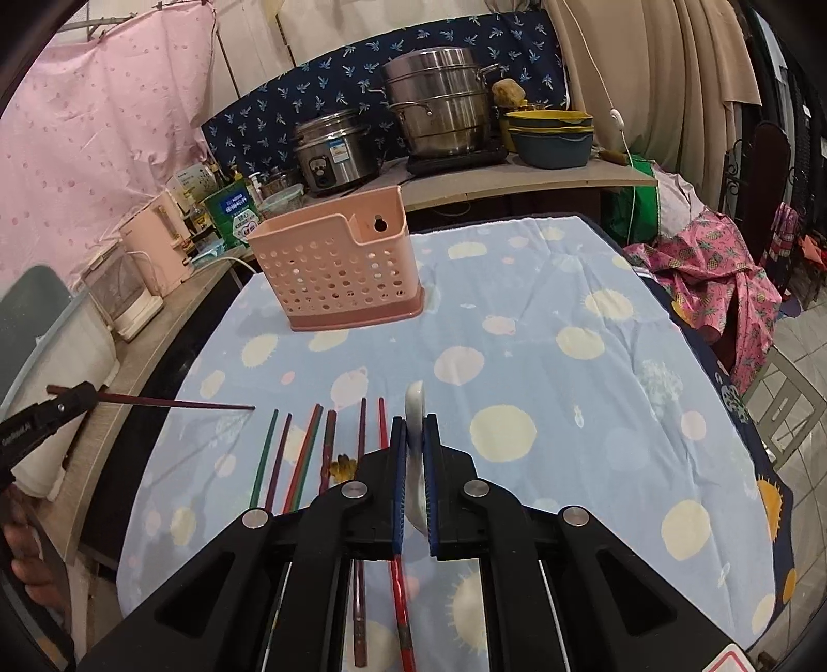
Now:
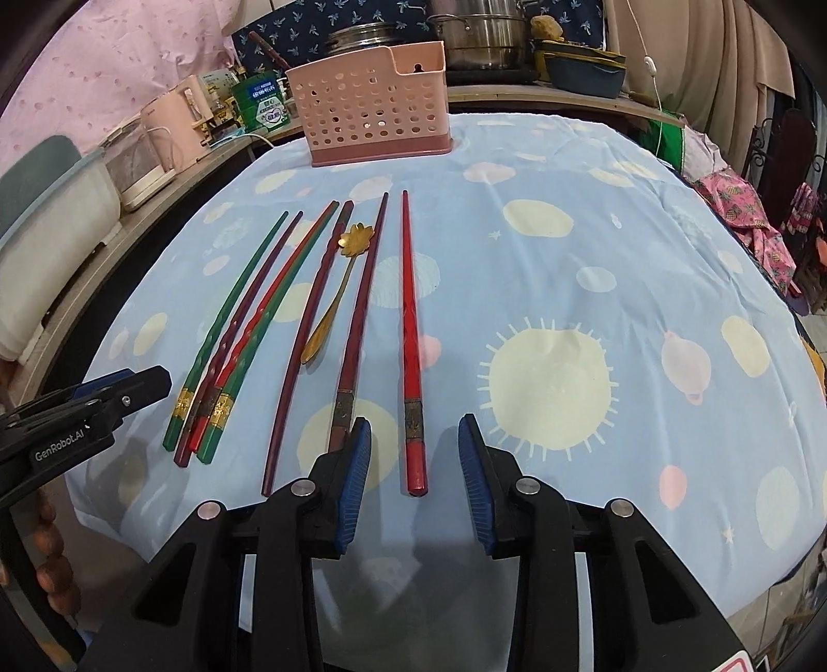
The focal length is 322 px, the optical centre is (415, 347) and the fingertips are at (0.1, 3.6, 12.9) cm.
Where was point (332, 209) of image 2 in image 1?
[317, 417]
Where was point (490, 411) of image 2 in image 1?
[453, 627]
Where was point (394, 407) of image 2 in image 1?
[391, 626]
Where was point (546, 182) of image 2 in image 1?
[514, 370]
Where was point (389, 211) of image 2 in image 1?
[368, 431]
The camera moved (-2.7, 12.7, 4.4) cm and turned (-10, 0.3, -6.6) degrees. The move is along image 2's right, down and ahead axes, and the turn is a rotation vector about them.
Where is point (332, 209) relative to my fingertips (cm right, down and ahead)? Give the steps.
Same point in image 1: (317, 417)
Lens distortion: too large to triangulate
Depth ≈ 26.2 cm
Right of the camera ≈ -7.5 cm
Down from the camera ≈ -12.3 cm
Offset = (right, down, depth) - fingertips = (-7.5, -12.3, 26.2) - (0.1, 3.6, 12.9) = (-7.6, -15.9, 13.3) cm
Between the fingers? no
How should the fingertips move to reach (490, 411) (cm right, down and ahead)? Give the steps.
Same point in image 1: (453, 627)
Lens distortion: too large to triangulate
Depth ≈ 13.1 cm
Right of the camera = (x - centre x) · depth / focal length = (490 - 415) · 13.1 / 322 = 3.1 cm
Down from the camera = (y - centre y) · depth / focal length = (411 - 347) · 13.1 / 322 = 2.6 cm
Offset = (right, down, depth) - fingertips = (3.1, 2.6, 13.1) - (0.1, 3.6, 12.9) = (3.0, -1.0, 0.2) cm
Between the fingers? maybe
